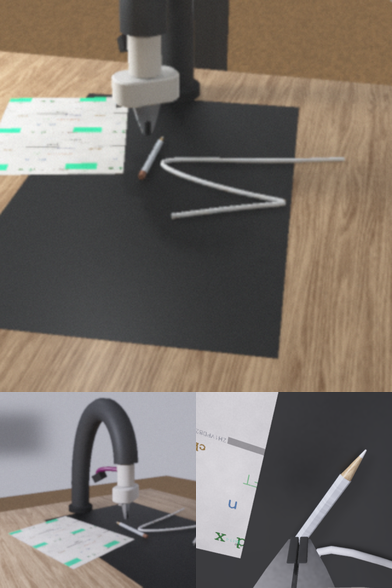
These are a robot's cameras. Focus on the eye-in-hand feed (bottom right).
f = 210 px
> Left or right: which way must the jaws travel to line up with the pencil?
It's right for the pencil.
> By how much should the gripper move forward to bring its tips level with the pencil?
Estimated 2.8 centimeters.
